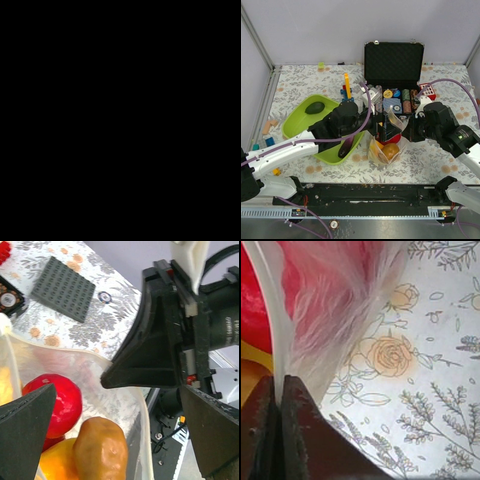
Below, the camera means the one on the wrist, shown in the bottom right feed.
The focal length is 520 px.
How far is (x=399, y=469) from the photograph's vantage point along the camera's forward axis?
1.174 ft

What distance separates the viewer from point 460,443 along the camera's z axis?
0.346 m

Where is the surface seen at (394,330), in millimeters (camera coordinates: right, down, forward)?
(21, -20, 344)

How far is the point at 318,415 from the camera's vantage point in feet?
0.366

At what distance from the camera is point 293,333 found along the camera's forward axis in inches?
5.66

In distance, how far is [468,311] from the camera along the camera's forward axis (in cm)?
33.2

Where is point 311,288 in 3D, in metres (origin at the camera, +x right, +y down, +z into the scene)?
(-0.016, -0.022, 0.161)

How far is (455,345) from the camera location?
33.7 centimetres

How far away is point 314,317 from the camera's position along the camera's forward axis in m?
0.164

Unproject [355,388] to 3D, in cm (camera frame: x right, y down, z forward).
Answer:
(-0.5, 1.9, 35.6)

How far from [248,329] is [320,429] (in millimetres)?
108

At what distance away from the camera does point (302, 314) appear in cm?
15.1

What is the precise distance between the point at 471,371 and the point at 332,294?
0.580ft

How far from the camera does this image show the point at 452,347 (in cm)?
33.7
